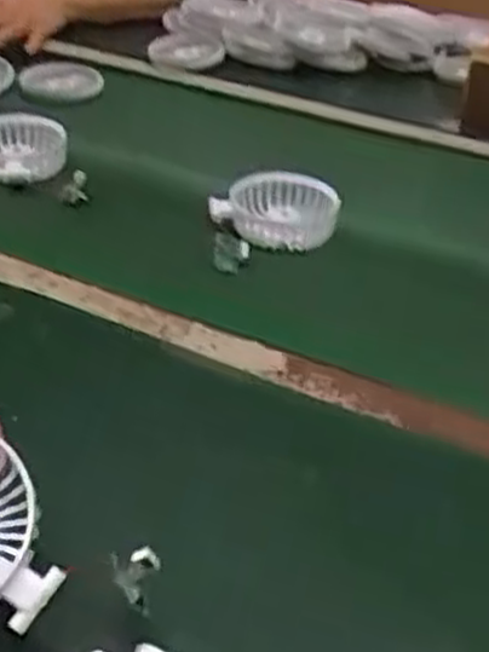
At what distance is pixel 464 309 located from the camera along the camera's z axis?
0.732m

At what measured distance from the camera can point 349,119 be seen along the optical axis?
103.6cm

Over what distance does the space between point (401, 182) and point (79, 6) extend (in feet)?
1.764

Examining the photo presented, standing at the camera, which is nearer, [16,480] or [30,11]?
[16,480]

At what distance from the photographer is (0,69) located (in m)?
1.089

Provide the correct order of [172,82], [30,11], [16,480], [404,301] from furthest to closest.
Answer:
[30,11]
[172,82]
[404,301]
[16,480]

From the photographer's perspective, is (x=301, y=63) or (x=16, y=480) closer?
(x=16, y=480)

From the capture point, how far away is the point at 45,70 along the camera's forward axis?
3.678 ft

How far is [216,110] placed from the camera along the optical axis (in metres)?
1.101

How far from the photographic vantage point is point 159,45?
116.6 centimetres

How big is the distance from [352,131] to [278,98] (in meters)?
0.104

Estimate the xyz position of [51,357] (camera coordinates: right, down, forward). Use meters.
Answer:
(-0.133, 0.022, 0.639)

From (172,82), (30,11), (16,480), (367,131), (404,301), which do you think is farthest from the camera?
(30,11)

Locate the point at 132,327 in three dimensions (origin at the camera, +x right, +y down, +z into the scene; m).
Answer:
(-0.082, 0.001, 0.673)

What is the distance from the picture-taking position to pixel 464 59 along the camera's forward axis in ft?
3.897

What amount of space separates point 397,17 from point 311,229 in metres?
0.532

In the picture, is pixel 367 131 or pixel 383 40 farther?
pixel 383 40

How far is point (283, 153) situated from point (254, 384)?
0.518m

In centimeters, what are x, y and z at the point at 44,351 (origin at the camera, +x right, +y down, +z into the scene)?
(-13.9, 1.8, 64.2)

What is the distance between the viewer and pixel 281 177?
824 millimetres

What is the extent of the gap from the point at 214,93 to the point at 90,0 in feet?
0.915

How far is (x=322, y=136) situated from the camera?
1054 mm
